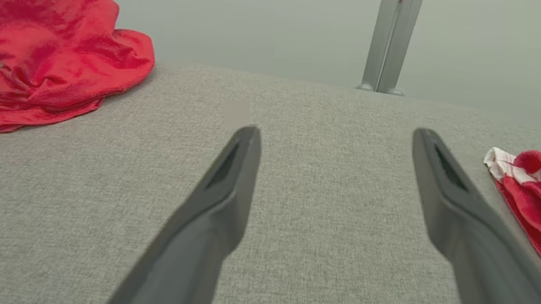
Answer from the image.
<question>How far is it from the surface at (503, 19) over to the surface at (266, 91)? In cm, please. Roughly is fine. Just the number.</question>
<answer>52</answer>
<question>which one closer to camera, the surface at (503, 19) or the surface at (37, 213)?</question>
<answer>surface at (37, 213)</answer>
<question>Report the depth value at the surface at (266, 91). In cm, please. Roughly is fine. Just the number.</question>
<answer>41</answer>
